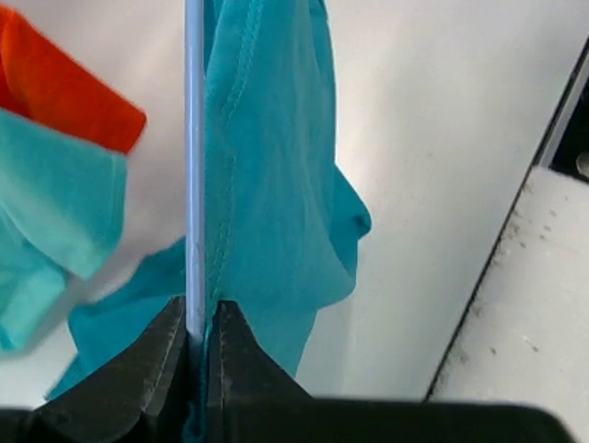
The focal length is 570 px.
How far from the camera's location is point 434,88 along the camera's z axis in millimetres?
655

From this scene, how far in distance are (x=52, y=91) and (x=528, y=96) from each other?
19.26 inches

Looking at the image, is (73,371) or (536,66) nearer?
(73,371)

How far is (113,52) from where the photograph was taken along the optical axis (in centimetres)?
69.0

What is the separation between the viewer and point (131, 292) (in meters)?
0.56

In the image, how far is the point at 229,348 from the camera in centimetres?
10.4

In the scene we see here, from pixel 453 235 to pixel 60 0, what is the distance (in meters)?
0.57

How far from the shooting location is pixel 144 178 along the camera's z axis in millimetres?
620

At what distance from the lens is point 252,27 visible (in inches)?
6.71

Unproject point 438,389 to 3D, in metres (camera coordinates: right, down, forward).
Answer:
(0.128, 0.151, 0.527)

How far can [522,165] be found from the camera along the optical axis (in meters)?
0.61

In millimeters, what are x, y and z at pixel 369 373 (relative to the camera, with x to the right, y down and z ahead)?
(68, 140, 534)

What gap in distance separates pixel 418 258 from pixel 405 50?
250 mm

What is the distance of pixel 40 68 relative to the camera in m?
0.39

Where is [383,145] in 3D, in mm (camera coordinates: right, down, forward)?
(92, -80, 628)

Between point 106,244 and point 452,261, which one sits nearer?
point 106,244

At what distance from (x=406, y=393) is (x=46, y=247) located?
338mm

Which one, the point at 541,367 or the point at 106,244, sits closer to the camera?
the point at 106,244

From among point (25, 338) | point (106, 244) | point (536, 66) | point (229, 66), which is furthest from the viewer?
point (536, 66)

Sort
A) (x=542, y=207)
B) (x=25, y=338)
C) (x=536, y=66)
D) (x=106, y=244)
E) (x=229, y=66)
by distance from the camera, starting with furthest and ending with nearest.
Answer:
(x=536, y=66), (x=542, y=207), (x=25, y=338), (x=106, y=244), (x=229, y=66)

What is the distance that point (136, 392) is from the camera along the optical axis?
0.274 ft

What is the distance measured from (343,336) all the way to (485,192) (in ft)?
0.68

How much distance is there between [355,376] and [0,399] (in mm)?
346
